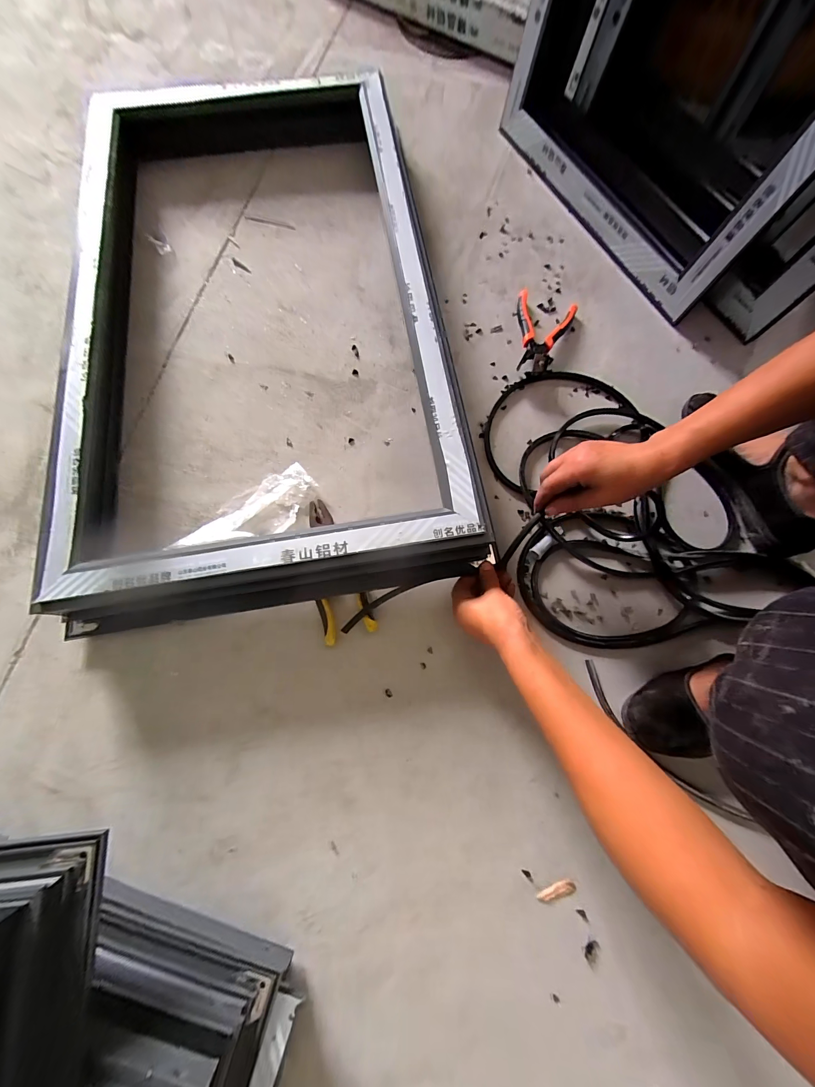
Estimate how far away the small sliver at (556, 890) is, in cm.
39.7
